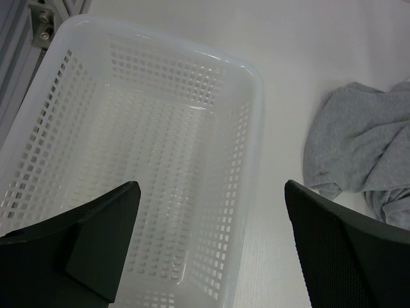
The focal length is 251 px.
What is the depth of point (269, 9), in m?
0.509
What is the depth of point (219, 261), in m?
0.286
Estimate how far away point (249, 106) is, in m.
0.332
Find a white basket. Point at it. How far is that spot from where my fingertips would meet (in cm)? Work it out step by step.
Where the fingertips would meet: pixel (210, 186), depth ≈ 14.9 cm
White basket: pixel (253, 115), depth ≈ 32.2 cm
Forward = object depth - fingertip depth = 32.2 - 14.9 = 17.3 cm
Right of the fingertips ≈ 5.7 cm
Down from the fingertips ≈ -6.9 cm
Total distance = √(forward² + right² + down²) = √(17.3² + 5.7² + (-6.9)²) = 19.5 cm
